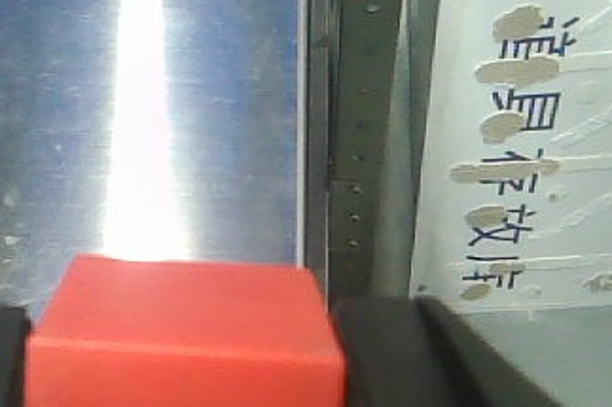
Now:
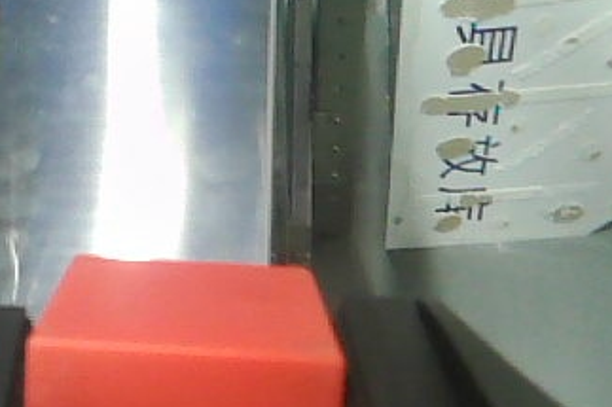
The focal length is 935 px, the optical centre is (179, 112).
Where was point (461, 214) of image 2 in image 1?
[490, 282]
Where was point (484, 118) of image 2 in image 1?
[519, 186]
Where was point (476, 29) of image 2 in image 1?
[514, 95]
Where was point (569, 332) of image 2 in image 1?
out of view
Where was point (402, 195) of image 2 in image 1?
[426, 263]
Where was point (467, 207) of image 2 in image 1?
[496, 275]
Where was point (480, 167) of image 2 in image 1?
[512, 236]
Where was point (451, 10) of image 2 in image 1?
[487, 76]
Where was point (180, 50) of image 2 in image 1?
hidden
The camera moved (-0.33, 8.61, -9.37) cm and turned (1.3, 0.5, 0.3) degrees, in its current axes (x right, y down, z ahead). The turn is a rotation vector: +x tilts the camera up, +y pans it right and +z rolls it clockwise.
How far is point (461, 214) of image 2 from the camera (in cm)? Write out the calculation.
Match in image 1: (490, 282)
Lens distortion: small
With the camera's turn undone = (490, 282) rotated by (-1.3, -0.5, -0.3) degrees = (483, 302)
Shift in y = 302 - 214 = 88 px
Pixels from centre = 302 - 112 = 190 px
Depth = (focal length * move down - pixels from centre * move ahead) / shift = (935 * 8.61 - 190 * (-9.37)) / 88 = (8050.35 - (-1780.3)) / 88 = 9830.65 / 88 = 111.7 cm
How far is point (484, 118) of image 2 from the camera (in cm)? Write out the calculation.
Match in image 1: (519, 186)
Lens distortion: small
With the camera's turn undone = (519, 186) rotated by (-1.3, -0.5, -0.3) degrees = (511, 205)
Shift in y = 205 - 118 = 87 px
Pixels from centre = 205 - 112 = 93 px
Depth = (focal length * move down - pixels from centre * move ahead) / shift = (935 * 8.61 - 93 * (-9.37)) / 87 = (8050.35 - (-871.41)) / 87 = 8921.76 / 87 = 102.5 cm
